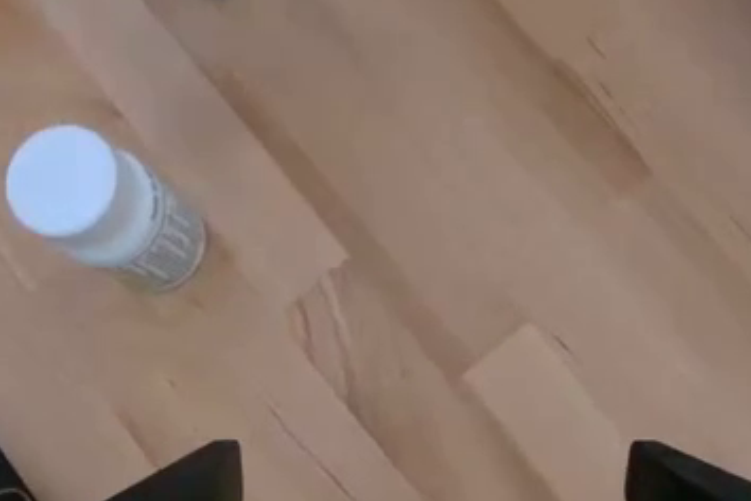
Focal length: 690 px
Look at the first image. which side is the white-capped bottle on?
Left.

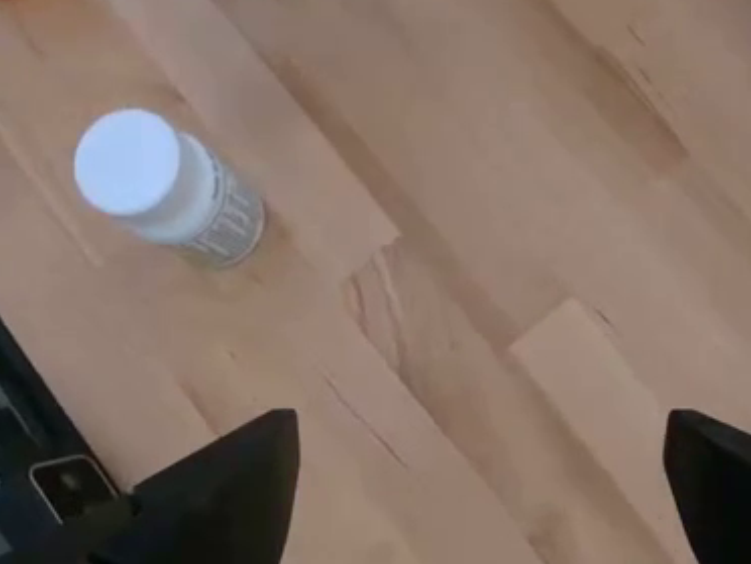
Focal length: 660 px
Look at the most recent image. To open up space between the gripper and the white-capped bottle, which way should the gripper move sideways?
Right.

